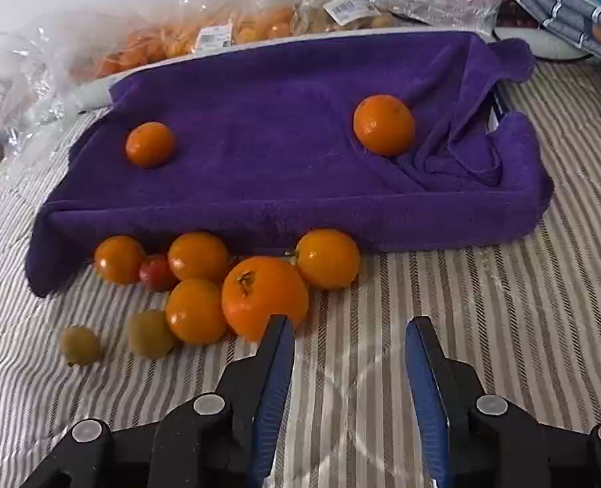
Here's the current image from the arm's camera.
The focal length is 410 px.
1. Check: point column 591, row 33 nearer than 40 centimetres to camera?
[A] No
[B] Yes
[B]
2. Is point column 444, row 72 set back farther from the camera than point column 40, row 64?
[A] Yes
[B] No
[B]
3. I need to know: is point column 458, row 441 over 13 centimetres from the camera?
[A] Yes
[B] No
[B]
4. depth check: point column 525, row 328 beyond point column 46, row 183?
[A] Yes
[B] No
[B]
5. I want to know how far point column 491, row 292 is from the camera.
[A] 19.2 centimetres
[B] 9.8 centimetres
[A]
